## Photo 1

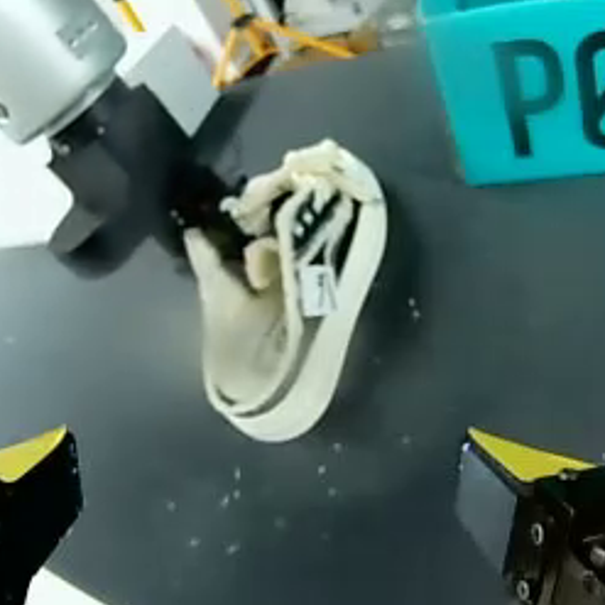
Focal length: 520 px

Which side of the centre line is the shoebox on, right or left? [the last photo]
Right
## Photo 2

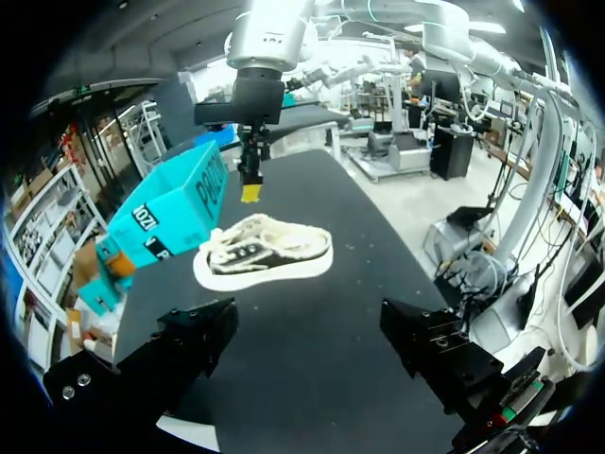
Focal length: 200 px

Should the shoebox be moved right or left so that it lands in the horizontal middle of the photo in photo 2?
Right
